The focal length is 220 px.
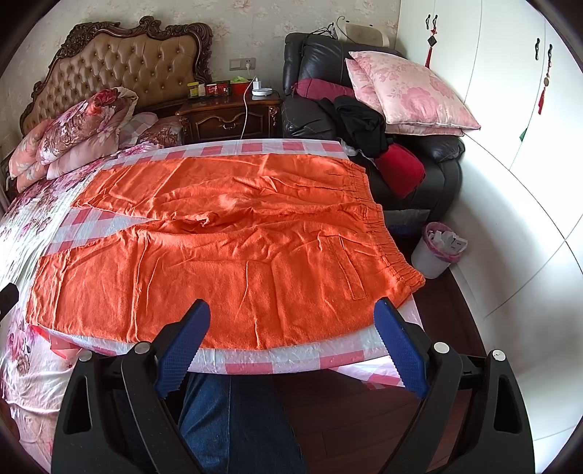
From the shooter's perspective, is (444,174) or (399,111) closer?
(399,111)

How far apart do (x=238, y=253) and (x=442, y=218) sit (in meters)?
1.215

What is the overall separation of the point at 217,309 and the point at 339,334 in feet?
0.529

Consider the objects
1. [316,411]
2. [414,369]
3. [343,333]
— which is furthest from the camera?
[316,411]

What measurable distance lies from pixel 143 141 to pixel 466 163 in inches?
67.26

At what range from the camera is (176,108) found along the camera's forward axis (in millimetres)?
1173

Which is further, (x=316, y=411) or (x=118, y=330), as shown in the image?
(x=316, y=411)

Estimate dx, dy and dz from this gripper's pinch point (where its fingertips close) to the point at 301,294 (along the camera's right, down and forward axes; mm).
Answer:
(10, 33, 167)

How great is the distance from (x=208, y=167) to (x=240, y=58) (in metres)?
1.221

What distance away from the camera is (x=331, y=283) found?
12.11 inches

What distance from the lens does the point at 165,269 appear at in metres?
0.307

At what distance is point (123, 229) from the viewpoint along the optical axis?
343 mm

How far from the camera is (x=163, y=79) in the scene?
3.315ft

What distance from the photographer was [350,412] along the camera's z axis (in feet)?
2.168

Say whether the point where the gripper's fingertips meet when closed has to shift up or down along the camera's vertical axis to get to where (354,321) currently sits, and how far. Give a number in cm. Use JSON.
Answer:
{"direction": "down", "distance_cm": 6.5}

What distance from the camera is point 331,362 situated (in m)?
0.243

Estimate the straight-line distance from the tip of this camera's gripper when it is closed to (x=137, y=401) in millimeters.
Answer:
100

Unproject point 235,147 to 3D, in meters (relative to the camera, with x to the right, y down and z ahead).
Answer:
(-0.159, -0.266, 0.574)

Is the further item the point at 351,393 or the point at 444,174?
the point at 444,174

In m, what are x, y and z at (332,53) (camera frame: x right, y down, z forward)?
(0.218, -1.036, 0.894)

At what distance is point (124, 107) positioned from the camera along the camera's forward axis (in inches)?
34.84

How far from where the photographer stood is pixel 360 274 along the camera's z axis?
0.320 meters

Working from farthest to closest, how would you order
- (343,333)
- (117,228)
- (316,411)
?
1. (316,411)
2. (117,228)
3. (343,333)

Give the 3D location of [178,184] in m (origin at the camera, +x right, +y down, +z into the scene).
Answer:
(-0.259, -0.132, 0.449)

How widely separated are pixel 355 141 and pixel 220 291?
773 mm

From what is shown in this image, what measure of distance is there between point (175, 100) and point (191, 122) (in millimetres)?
431

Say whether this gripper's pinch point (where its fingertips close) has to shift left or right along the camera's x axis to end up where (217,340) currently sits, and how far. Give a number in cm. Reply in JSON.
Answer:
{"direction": "left", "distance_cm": 9.5}
